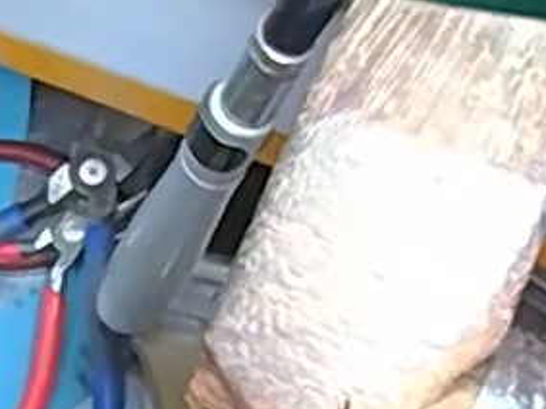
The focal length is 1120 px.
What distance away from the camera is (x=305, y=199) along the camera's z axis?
0.187 meters

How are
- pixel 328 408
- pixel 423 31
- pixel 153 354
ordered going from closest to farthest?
1. pixel 328 408
2. pixel 423 31
3. pixel 153 354

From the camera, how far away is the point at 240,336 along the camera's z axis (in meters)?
0.182

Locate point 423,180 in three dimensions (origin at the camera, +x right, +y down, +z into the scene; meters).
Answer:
(0.025, -0.004, 0.186)

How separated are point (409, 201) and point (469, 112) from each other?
19 millimetres

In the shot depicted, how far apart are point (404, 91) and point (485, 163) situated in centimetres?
1.9

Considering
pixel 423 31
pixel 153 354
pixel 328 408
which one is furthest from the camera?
pixel 153 354

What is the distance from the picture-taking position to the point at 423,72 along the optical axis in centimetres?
19.4

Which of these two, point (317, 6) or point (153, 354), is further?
point (153, 354)

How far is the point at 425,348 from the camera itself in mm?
180

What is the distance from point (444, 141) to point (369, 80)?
0.017m

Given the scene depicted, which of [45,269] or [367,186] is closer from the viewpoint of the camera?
[367,186]

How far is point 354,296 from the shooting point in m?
0.182

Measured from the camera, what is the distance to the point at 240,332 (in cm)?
18.2

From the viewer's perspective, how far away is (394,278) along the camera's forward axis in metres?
0.183

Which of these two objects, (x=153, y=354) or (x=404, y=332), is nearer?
(x=404, y=332)

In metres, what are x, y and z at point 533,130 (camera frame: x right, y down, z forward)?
(0.044, -0.012, 0.189)

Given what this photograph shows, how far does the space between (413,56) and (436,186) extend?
25 mm

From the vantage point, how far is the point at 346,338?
180mm

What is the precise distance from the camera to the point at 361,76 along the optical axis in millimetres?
193

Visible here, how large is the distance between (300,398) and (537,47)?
74 mm

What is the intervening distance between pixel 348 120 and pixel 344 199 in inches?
0.54

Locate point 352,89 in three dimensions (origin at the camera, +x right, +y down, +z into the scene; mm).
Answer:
(14, -20, 192)
